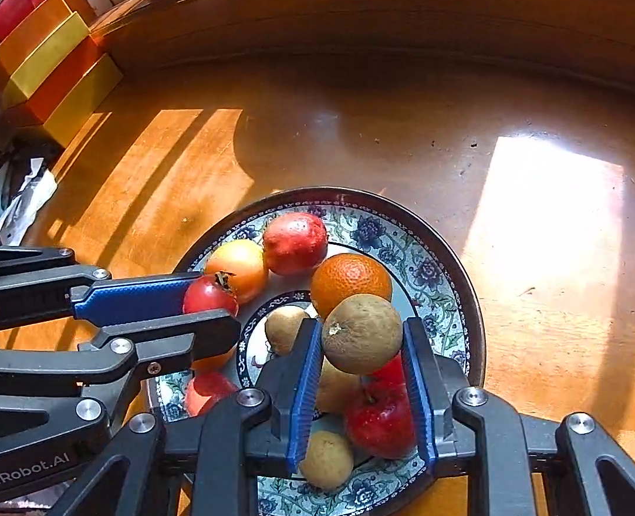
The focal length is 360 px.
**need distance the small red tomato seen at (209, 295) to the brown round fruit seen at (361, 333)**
2.5 inches

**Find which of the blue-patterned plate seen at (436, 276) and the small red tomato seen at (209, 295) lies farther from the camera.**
the blue-patterned plate

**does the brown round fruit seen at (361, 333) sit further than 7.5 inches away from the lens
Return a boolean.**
false

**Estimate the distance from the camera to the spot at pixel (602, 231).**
6.0 inches

